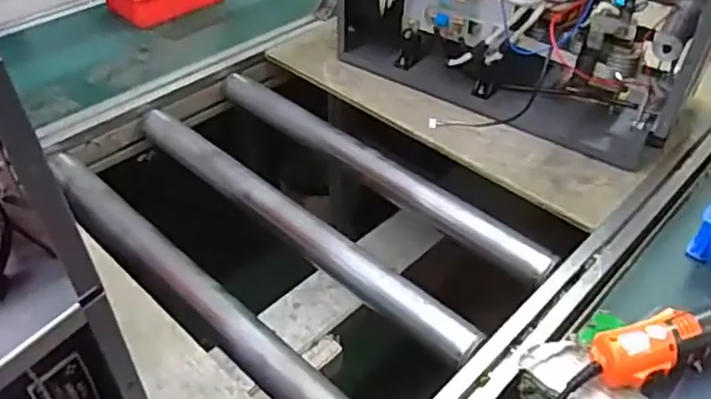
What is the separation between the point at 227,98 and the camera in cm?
97.4

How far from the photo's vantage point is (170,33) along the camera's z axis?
1.040 m

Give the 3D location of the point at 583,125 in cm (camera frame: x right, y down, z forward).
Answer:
(32.5, -10.6, 87.4)

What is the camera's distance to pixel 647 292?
62.2cm

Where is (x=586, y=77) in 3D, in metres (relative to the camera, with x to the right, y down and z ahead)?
(0.300, -0.159, 0.796)

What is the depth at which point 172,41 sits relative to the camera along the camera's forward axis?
1.037 metres

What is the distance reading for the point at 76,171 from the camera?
0.806 m

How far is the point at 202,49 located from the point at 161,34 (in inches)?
3.05

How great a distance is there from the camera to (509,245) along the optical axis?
73.2 centimetres

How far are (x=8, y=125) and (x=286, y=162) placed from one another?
1392 millimetres

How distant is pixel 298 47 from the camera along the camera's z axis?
1.016 m

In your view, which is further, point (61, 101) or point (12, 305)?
point (61, 101)

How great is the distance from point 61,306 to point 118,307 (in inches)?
12.73

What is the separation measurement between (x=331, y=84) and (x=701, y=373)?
620 mm

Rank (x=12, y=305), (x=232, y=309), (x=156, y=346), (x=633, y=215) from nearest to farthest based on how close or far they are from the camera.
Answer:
(x=12, y=305) < (x=156, y=346) < (x=232, y=309) < (x=633, y=215)

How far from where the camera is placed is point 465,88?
942 mm

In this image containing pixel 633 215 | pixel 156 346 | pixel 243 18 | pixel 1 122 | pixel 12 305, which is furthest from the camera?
pixel 243 18

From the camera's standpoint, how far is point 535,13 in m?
0.783

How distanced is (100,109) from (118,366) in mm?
606

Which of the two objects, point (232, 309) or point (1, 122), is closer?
point (1, 122)

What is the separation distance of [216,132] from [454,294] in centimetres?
74.5

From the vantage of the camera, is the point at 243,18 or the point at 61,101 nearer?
the point at 61,101

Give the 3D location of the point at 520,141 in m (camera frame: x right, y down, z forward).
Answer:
(0.228, -0.080, 0.843)
